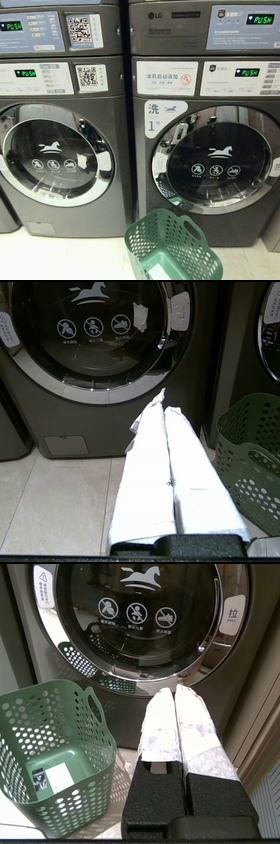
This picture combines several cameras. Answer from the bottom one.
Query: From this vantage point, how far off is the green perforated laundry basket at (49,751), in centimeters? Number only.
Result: 96.8
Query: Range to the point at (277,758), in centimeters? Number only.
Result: 39.2
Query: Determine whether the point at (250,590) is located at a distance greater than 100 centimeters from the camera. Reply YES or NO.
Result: NO
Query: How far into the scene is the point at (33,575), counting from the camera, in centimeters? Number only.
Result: 62.3
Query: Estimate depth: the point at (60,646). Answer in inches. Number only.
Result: 29.2
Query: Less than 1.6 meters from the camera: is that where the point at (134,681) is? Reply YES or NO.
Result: YES
